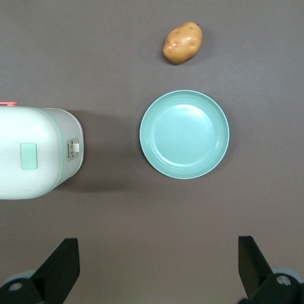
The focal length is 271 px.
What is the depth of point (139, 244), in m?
0.649
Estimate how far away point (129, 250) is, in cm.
65.1
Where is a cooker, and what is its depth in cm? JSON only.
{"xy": [12, 153], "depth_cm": 44.1}
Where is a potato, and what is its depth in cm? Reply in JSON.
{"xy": [183, 42], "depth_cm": 54.4}
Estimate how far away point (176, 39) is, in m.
0.545
